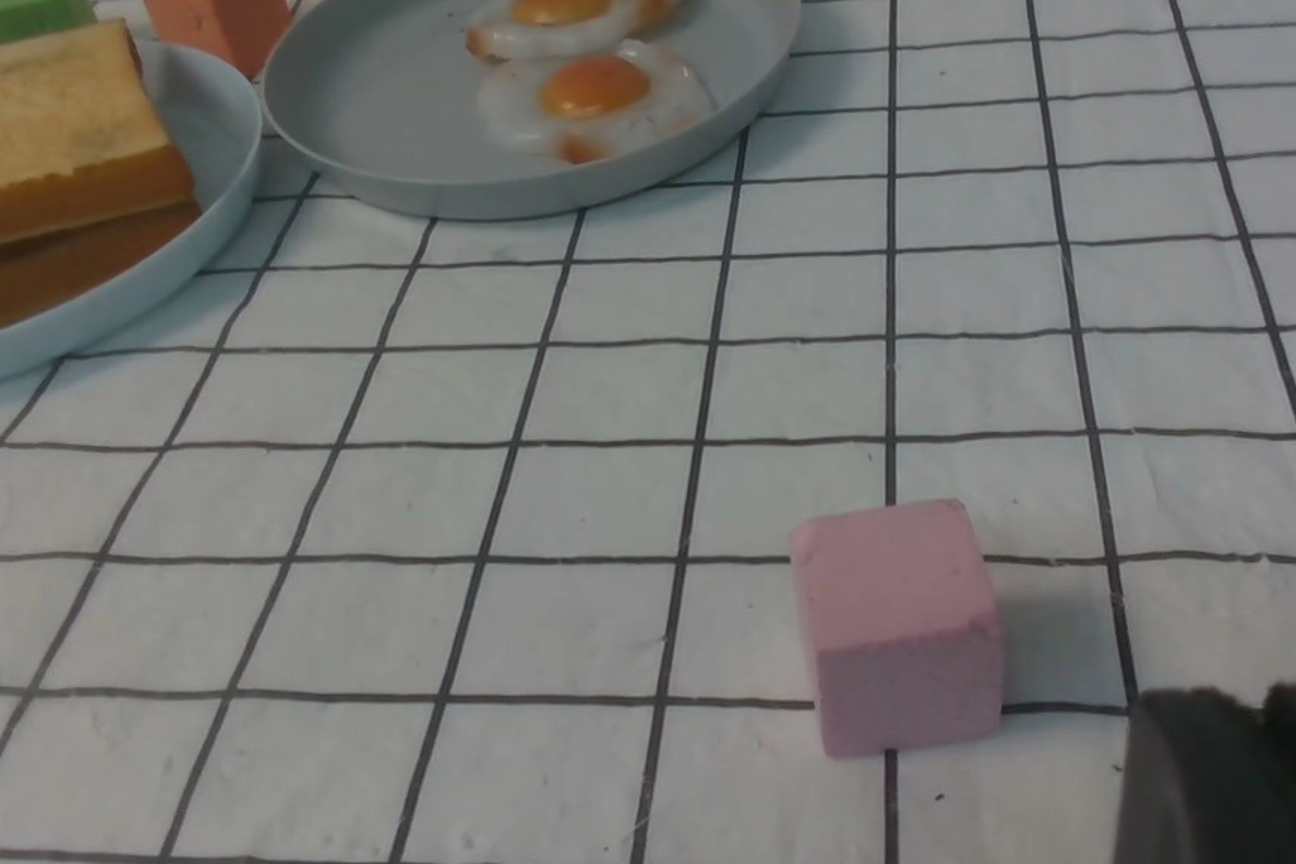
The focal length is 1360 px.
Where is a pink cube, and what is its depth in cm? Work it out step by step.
Location: (900, 624)
Edges: (881, 508), (921, 748)
Size in the image = √((921 - 881)² + (748 - 508)²) = 243 px
True size ≈ 4.8 cm
Depth = focal length · true size / size in the image = 1360 · 4.8 / 243 = 26.9 cm
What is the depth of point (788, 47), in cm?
45.3
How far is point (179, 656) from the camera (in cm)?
31.5
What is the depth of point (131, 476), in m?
0.364
